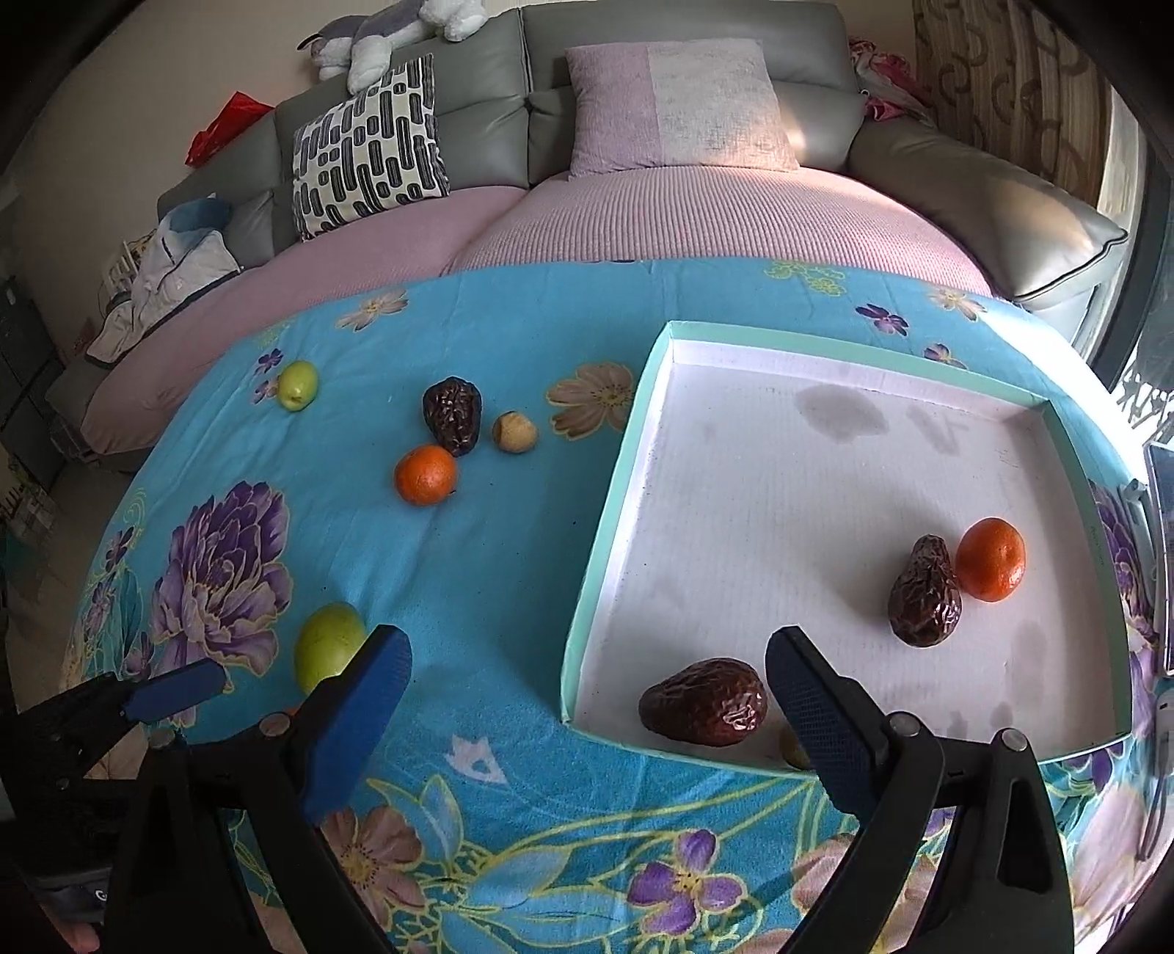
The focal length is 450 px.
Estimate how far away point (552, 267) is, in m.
0.394
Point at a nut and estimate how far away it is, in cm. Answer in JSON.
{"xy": [515, 432], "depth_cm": 24.6}
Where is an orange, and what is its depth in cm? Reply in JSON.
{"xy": [425, 475], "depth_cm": 22.7}
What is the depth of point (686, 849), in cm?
12.6
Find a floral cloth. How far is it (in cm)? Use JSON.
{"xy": [491, 829], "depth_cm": 14.0}
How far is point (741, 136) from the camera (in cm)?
53.5
